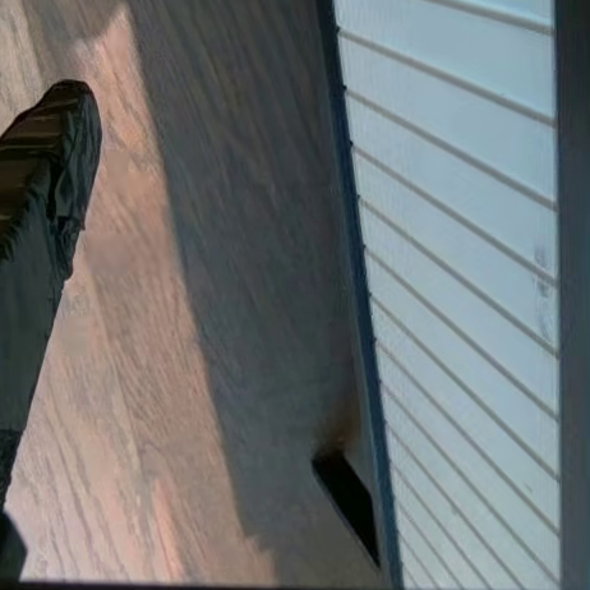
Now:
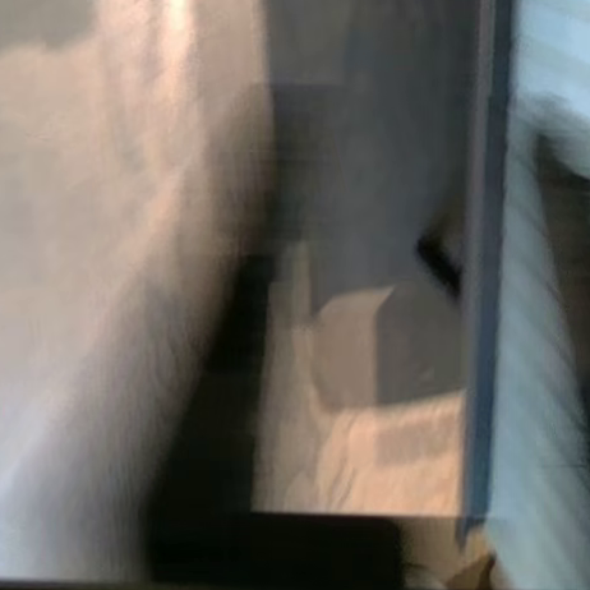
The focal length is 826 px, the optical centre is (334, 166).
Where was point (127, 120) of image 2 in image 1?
out of view
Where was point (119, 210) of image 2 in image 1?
out of view
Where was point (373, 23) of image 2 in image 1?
[201, 199]
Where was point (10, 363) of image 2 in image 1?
out of view
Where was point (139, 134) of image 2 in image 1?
out of view
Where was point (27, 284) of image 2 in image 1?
out of view
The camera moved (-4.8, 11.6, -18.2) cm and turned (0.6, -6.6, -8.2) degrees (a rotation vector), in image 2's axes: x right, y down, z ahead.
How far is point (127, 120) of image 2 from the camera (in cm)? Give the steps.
Match in image 1: out of view, so can't triangulate
Estimated depth: about 57.0 cm
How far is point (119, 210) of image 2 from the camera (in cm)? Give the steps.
Match in image 1: out of view, so can't triangulate
Estimated depth: about 59.1 cm
